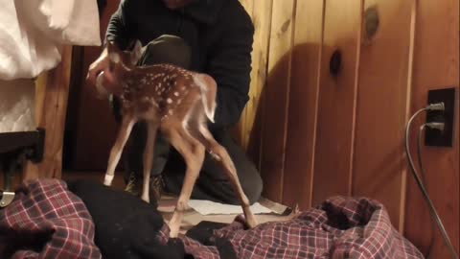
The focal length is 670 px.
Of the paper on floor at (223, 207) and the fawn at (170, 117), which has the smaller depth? The fawn
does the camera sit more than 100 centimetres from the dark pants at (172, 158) Yep
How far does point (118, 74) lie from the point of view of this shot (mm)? 1703 millimetres
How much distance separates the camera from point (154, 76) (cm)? 167.8 centimetres
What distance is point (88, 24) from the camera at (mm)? 1809 millimetres
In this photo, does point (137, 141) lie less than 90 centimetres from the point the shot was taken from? Nope
